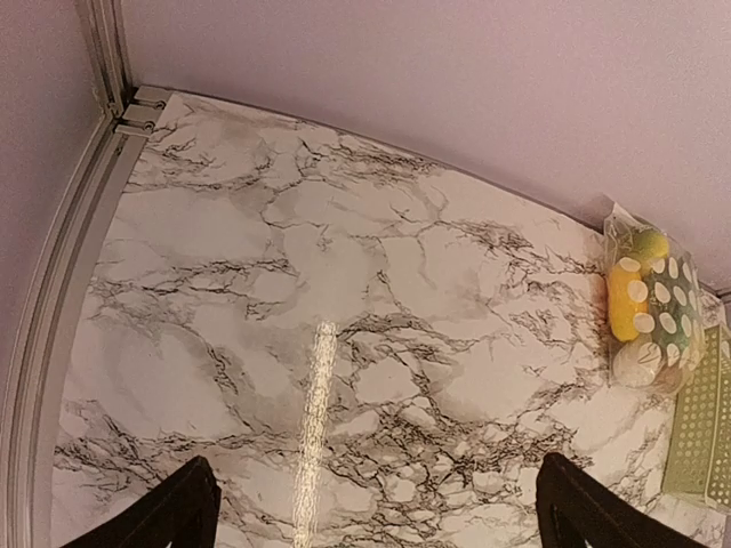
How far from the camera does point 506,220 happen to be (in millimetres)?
428

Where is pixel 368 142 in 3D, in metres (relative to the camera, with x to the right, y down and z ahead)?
(-0.005, -0.148, 0.392)

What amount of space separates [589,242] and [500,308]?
208 mm

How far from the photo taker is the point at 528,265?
421 mm

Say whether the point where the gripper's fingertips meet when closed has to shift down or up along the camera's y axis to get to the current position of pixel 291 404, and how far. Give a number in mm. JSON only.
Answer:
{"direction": "down", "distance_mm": 44}

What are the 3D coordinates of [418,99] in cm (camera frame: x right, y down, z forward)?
(4.5, -18.0, 35.2)

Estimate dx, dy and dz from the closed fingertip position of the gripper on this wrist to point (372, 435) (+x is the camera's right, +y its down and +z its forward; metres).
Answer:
(-0.001, 0.076, 0.213)

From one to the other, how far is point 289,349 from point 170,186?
180 millimetres

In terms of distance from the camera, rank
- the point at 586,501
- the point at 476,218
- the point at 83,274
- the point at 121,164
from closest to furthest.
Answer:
the point at 586,501 → the point at 83,274 → the point at 121,164 → the point at 476,218

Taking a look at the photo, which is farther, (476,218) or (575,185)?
(575,185)

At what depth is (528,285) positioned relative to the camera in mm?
412

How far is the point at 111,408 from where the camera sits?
0.240 meters

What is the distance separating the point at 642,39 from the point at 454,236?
0.275 meters

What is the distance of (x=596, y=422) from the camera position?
39.5 cm

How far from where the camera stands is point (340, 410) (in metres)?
0.303

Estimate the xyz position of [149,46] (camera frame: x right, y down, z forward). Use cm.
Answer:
(-22.2, -23.3, 28.9)

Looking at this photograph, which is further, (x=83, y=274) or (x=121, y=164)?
(x=121, y=164)

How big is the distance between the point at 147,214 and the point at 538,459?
44.8 centimetres

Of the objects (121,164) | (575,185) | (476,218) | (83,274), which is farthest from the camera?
(575,185)

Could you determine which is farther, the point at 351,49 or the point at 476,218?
the point at 476,218

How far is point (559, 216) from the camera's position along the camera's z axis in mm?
468

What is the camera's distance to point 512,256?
41.5 cm

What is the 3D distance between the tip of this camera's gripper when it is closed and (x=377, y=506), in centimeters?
23.7

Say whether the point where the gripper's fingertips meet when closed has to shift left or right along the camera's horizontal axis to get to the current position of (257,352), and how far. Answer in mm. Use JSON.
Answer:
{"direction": "left", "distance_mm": 93}

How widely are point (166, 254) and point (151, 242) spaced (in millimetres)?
17

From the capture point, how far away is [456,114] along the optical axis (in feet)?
1.197

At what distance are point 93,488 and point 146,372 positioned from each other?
0.108m
